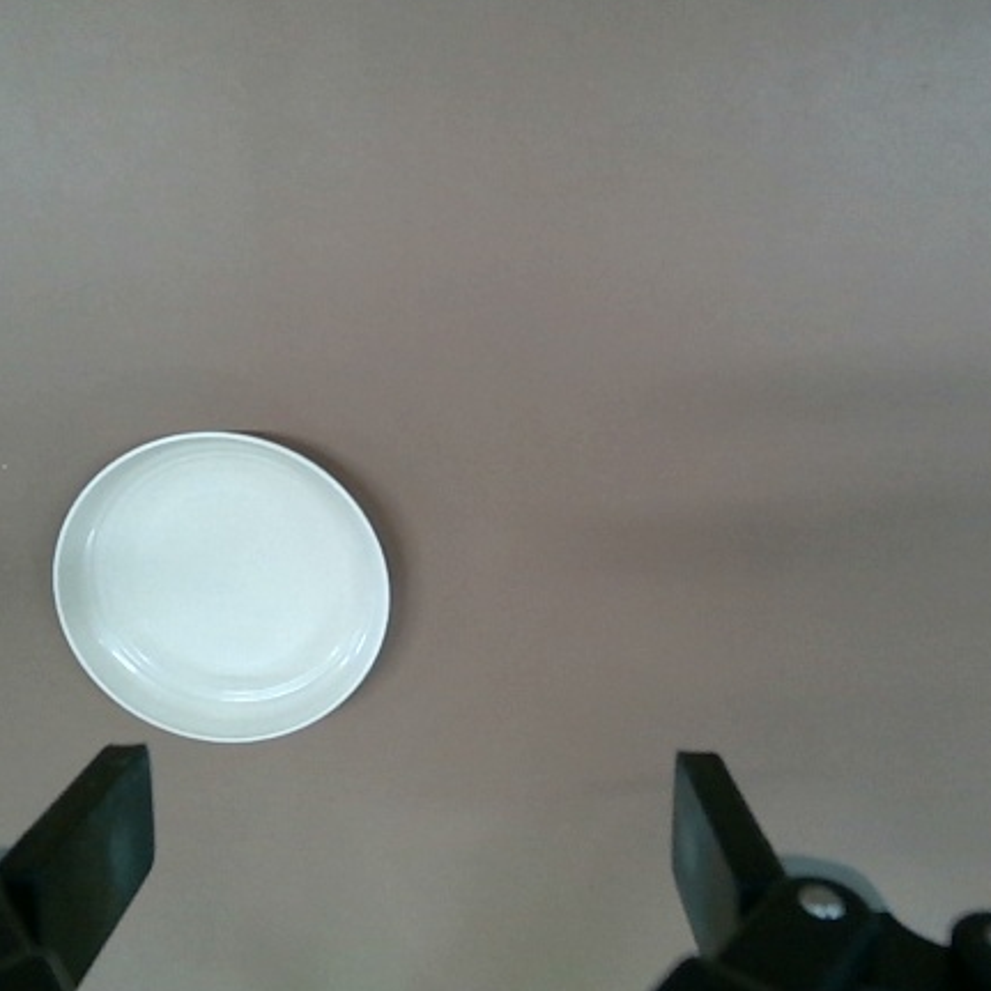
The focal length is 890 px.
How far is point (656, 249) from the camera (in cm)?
50.9
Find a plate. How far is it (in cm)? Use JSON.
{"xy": [221, 571], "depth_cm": 54.8}
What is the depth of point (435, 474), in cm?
53.9
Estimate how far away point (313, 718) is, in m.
0.554
